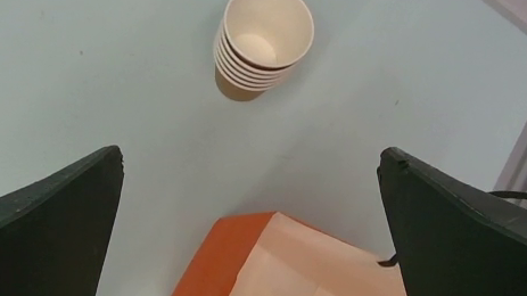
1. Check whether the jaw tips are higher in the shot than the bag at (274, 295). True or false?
true
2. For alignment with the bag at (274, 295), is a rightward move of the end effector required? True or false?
true
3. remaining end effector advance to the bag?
65 mm
